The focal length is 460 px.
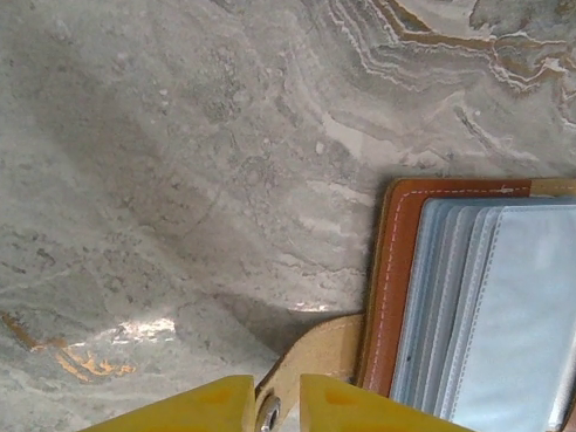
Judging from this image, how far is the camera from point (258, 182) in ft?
0.374

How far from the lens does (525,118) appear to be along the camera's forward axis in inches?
5.79

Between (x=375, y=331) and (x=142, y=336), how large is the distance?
2.63 inches

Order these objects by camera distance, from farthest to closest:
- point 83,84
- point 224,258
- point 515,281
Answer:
point 515,281 > point 224,258 > point 83,84

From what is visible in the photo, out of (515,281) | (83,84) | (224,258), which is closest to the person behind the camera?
(83,84)

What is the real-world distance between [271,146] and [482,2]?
0.073 metres

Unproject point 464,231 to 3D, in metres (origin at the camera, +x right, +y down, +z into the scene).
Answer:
(0.049, 0.004, 0.129)

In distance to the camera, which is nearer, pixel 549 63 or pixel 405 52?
pixel 405 52

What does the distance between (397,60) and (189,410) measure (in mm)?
98

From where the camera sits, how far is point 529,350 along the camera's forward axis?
0.152 m

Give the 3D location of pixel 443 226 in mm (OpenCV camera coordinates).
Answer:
(44, 3, 132)

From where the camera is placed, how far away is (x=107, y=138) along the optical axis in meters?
0.096

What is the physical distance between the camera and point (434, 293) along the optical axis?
0.442 feet

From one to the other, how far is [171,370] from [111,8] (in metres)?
0.086

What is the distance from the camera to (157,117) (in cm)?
10.0

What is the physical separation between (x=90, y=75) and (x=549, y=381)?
173mm

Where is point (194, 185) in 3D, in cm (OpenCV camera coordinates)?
(-2.2, -0.7, 10.7)

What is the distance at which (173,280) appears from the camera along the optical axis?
0.111 meters

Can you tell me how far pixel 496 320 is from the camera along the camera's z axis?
0.459 ft

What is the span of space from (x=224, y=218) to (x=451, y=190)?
0.223 ft

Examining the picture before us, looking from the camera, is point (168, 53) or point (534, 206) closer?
point (168, 53)

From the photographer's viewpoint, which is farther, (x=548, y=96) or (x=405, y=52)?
(x=548, y=96)

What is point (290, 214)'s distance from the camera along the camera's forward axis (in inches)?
4.73
